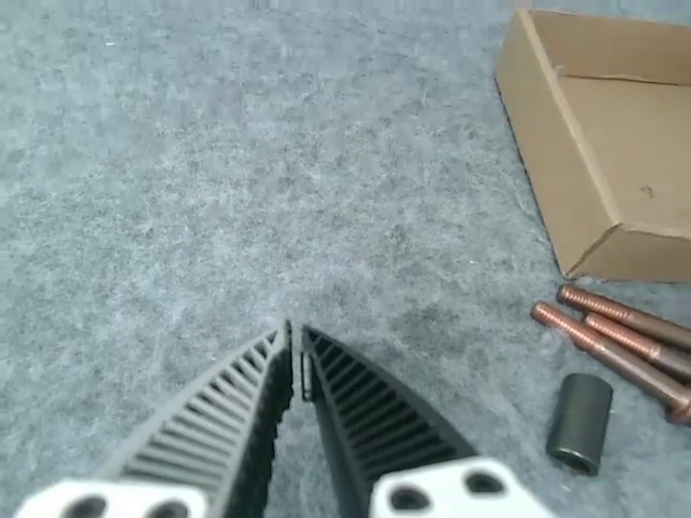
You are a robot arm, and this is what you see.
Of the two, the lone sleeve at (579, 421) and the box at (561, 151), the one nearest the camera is the lone sleeve.
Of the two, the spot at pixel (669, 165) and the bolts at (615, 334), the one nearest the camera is the bolts at (615, 334).
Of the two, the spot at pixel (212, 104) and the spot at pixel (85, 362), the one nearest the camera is the spot at pixel (85, 362).
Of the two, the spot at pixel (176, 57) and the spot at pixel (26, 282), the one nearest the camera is the spot at pixel (26, 282).
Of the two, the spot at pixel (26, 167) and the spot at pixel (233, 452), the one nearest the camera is the spot at pixel (233, 452).
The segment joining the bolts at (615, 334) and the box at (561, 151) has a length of 8.4 cm.
